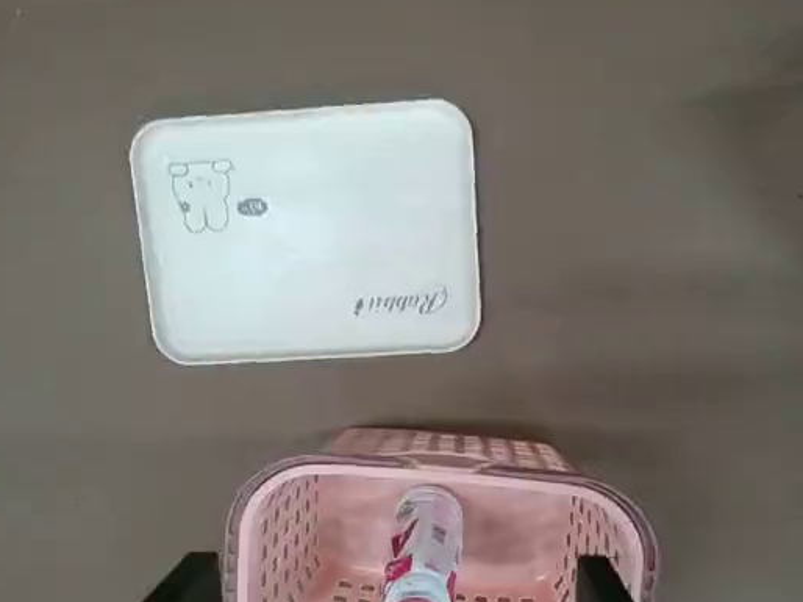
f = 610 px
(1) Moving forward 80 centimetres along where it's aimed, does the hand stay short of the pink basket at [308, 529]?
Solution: Nope.
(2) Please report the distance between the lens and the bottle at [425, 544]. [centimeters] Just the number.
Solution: 46
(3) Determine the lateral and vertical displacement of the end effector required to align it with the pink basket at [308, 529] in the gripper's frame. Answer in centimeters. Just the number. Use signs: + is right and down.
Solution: -11, 15
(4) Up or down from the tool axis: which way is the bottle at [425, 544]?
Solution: down
